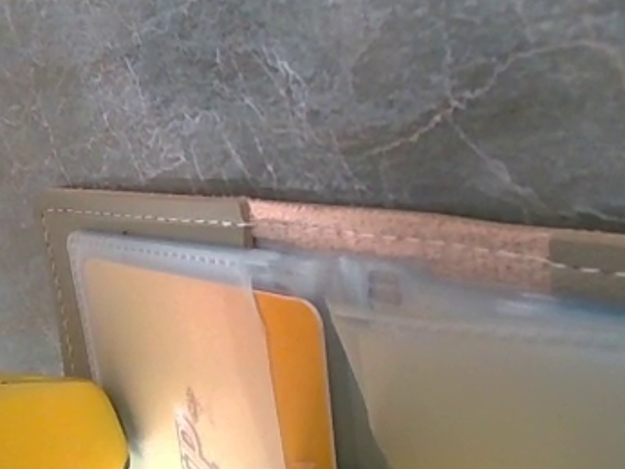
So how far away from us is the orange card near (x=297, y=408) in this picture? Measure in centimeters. I'd estimate 9.1 cm.
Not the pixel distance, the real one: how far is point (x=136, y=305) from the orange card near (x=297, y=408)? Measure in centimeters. 3.8 cm
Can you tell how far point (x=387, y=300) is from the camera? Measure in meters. 0.079 m, roughly.
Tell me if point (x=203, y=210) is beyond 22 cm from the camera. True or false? False
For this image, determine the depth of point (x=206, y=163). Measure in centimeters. It's roughly 10.1 cm from the lens.
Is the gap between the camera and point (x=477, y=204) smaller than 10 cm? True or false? True
